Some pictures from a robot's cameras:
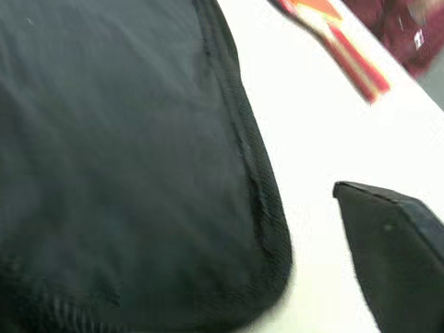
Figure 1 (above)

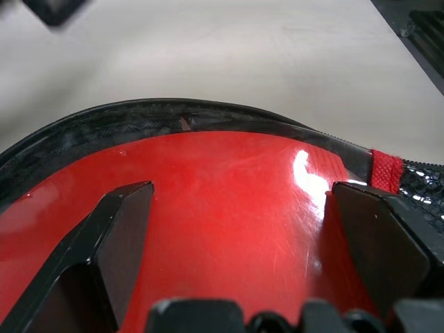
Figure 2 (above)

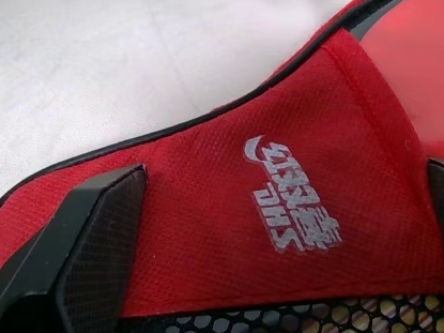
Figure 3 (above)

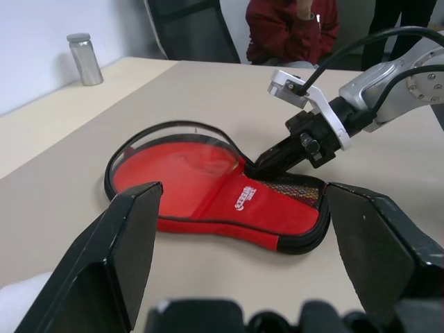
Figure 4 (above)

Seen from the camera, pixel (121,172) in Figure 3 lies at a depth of 9.1 centimeters.
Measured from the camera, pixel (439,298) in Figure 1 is 6.8 centimeters away.
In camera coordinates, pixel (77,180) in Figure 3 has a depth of 11.2 centimeters.
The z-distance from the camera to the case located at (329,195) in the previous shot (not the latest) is 9.9 centimeters.
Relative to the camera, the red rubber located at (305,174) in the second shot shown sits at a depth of 11.3 centimeters.
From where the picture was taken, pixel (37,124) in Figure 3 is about 13.7 centimeters away.
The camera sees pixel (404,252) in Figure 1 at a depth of 7.7 centimeters.
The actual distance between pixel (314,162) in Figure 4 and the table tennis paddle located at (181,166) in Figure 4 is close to 17.4 centimeters.
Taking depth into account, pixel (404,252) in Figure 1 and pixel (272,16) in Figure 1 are 33.5 centimeters apart.
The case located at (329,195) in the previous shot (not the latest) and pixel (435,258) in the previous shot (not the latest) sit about 2.6 centimeters from each other.
